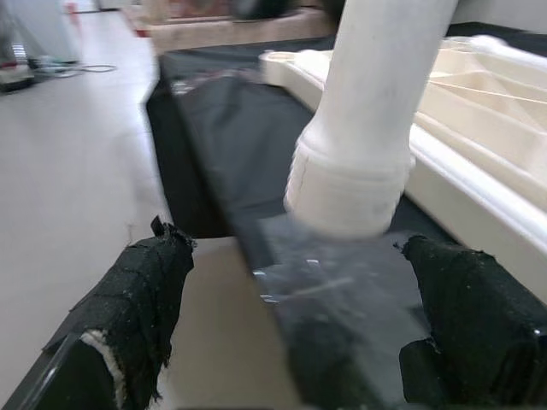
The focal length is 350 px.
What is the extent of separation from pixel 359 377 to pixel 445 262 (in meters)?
0.10

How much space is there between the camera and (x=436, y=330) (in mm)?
86

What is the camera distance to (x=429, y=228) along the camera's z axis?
0.788 ft

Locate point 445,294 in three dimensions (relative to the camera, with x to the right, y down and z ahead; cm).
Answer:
(4.1, 2.2, 8.3)

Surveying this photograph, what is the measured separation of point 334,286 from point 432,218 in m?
0.10

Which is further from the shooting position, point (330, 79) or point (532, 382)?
point (330, 79)

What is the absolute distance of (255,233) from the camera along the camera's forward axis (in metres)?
0.24

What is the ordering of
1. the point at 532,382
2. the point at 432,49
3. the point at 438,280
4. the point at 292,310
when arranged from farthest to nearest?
the point at 292,310, the point at 432,49, the point at 438,280, the point at 532,382

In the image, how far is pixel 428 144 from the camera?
260 millimetres

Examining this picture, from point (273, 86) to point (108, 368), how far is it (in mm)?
462

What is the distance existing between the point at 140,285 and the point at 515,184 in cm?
25.6

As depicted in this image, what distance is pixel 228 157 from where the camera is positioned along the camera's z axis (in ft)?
1.06

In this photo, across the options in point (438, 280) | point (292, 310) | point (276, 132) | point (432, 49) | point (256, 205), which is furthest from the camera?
point (276, 132)

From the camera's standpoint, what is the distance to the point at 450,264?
0.272 ft

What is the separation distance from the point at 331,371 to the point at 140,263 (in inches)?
4.68

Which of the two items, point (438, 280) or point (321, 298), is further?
point (321, 298)

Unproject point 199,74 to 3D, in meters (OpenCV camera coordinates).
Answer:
(-0.114, -0.192, 0.517)

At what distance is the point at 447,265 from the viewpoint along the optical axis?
84 millimetres

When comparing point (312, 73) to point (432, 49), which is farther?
point (312, 73)

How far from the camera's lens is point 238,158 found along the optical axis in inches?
12.65

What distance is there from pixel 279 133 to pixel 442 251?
29.0cm

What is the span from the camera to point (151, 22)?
912 millimetres

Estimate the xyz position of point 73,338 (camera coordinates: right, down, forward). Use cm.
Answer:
(-3.3, 2.2, 5.7)
